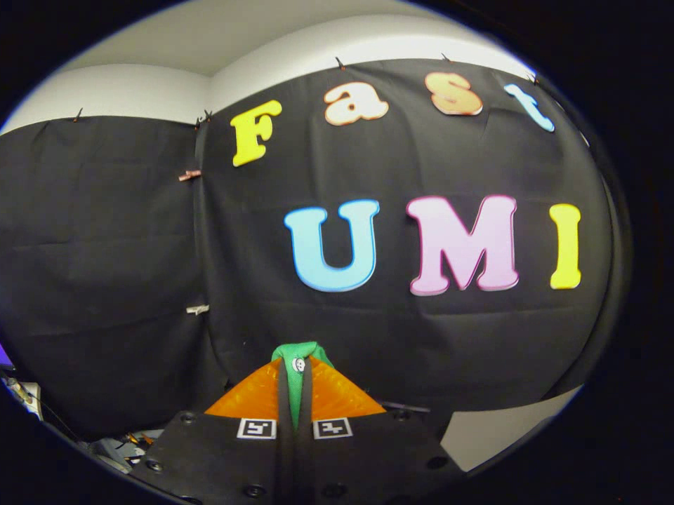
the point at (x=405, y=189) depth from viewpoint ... 667 millimetres
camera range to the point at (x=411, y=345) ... 677 millimetres
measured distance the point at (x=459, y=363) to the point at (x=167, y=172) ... 1518 millimetres
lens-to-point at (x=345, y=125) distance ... 713 millimetres
